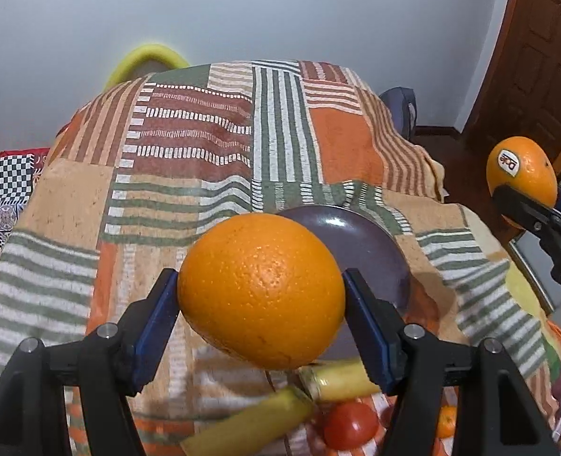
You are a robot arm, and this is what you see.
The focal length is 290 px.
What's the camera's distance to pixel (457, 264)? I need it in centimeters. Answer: It's 33.2 centimeters away.
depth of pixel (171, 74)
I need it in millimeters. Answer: 447 millimeters from the camera.
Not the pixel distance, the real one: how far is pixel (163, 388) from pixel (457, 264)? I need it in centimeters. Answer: About 36.9 centimeters, straight-line.
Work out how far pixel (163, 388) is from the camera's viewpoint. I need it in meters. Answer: Pixel (163, 388) sits about 0.217 meters away.
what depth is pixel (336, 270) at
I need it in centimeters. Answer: 10.2 centimeters or so.
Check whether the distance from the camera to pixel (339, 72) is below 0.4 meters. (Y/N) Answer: N
